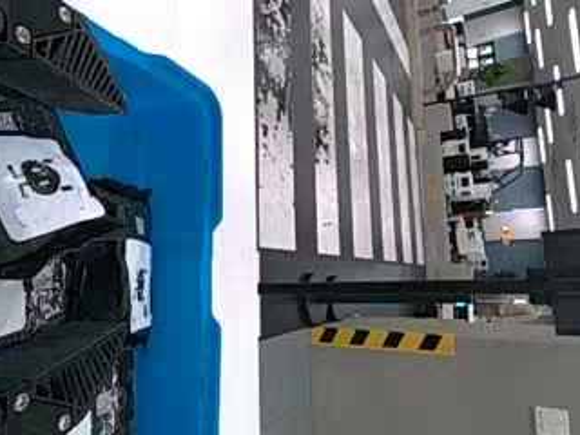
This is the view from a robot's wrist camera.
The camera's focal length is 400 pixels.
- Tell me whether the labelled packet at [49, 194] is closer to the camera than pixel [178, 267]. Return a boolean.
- true
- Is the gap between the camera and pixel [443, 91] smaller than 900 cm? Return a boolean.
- true
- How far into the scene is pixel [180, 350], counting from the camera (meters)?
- 0.31 m
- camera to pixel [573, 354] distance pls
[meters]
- 1.73 m
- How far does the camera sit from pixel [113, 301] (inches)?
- 10 in
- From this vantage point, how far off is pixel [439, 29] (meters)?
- 6.43 m
